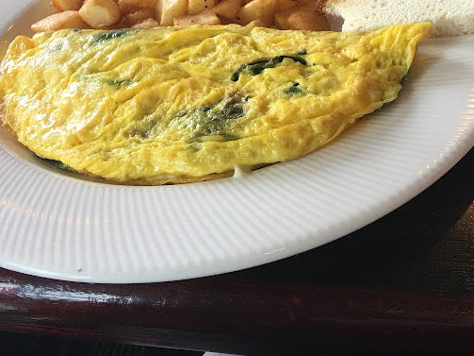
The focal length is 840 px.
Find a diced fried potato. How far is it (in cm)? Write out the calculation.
Position in the image: (59, 22)
Opposite edges: (31, 25), (82, 19)
Span in the image = √((82 - 31)² + (25 - 19)²) = 51 px
Real span ≈ 2.6 cm
Depth = focal length · real span / span in the image = 840 · 2.6 / 51 = 42.8 cm
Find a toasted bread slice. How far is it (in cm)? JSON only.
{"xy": [439, 0], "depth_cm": 37.7}
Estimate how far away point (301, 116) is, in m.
0.332
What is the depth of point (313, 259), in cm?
30.6
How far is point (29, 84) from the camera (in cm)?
37.1
